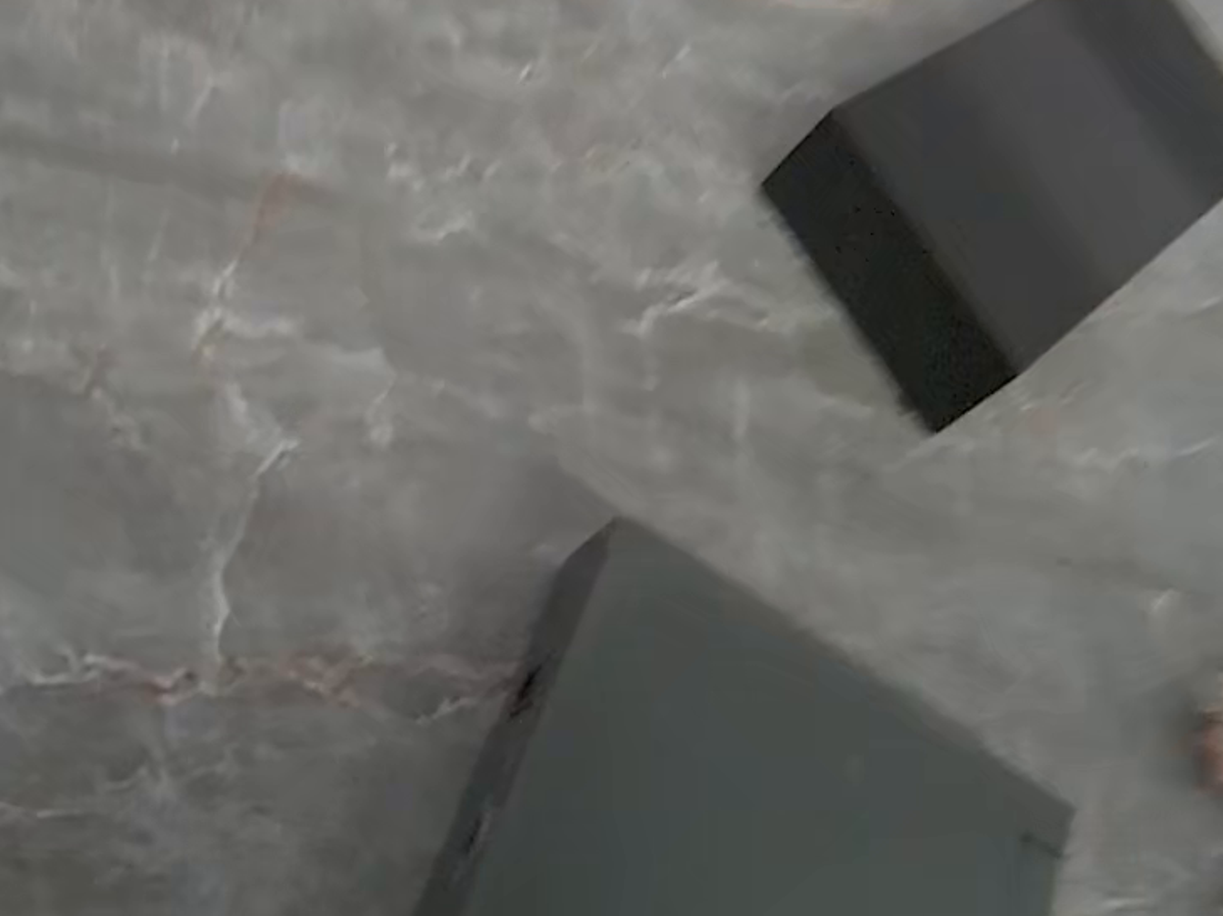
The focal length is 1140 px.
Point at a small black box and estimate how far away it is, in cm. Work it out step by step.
Position in the image: (1014, 173)
Endpoints: (939, 50), (1108, 295)
Size in pixels = √((1108 - 939)² + (295 - 50)²) = 298 px
Actual size ≈ 6.4 cm
Distance from the camera = focal length · actual size / size in pixels = 1140 · 6.4 / 298 = 24.5 cm
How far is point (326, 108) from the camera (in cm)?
22.4
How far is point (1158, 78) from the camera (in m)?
0.289
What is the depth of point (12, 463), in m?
0.180
